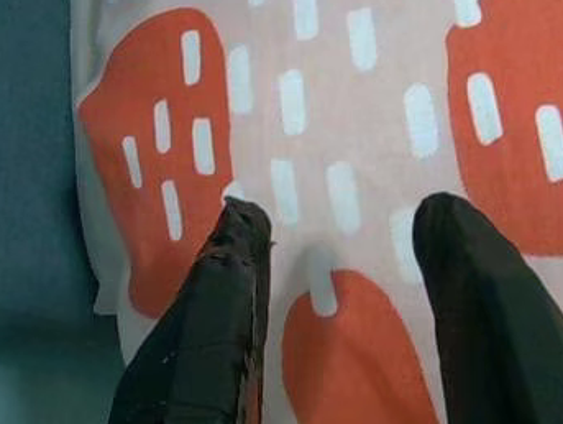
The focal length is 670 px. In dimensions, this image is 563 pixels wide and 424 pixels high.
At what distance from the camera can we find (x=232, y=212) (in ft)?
0.344

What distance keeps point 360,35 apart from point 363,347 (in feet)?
0.244

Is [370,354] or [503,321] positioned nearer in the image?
[503,321]

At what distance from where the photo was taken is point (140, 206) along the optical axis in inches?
8.16

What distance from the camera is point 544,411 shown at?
67mm

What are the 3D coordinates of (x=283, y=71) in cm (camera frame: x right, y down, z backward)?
(0.1, -3.7, -17.3)

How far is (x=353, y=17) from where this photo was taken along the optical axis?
0.163 m

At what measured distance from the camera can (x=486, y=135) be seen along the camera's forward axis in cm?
14.4

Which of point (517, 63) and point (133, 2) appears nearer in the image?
point (517, 63)

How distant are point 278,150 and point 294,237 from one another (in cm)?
2.3

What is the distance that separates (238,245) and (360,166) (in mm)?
71

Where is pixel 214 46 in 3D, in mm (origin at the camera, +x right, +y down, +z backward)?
(-19, -47, -187)

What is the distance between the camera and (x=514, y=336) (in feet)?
0.243

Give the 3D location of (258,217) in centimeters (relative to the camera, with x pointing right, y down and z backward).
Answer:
(-0.3, 0.1, -10.6)

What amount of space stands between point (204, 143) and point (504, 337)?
4.99 inches

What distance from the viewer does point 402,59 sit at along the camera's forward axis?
155mm

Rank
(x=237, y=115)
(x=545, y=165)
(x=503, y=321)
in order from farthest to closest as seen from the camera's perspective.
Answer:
(x=237, y=115) > (x=545, y=165) > (x=503, y=321)

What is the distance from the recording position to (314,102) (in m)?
0.167

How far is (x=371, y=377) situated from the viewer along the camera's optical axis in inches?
5.98

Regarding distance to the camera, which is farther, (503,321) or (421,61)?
(421,61)

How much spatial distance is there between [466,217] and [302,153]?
0.251 ft

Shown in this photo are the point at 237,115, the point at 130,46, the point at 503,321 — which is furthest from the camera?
the point at 130,46

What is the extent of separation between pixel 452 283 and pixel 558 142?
0.201 feet
